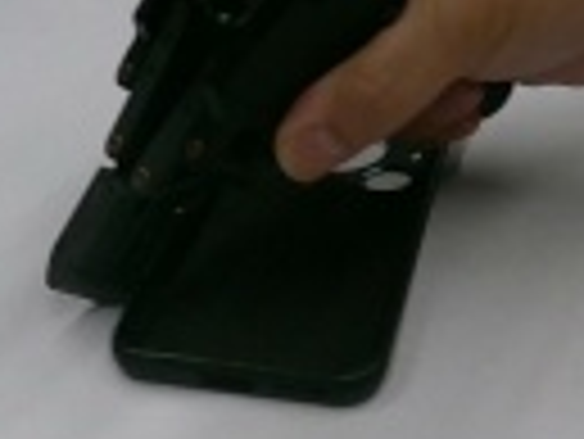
| farther from viewpoint the spot at pixel column 56, row 61 vs the phone @ column 282, row 296 | the spot at pixel column 56, row 61 |
| depth order the spot at pixel column 337, row 92 vs the spot at pixel column 382, row 242 - farther | the spot at pixel column 382, row 242 |
| proximity winner the spot at pixel column 282, row 110 vs the spot at pixel column 11, row 224 | the spot at pixel column 282, row 110 |
| proximity winner the spot at pixel column 92, row 92 vs the spot at pixel column 228, row 251 | the spot at pixel column 228, row 251 |
| range the spot at pixel column 382, row 242 to the phone @ column 282, row 296 | 4.0 centimeters |
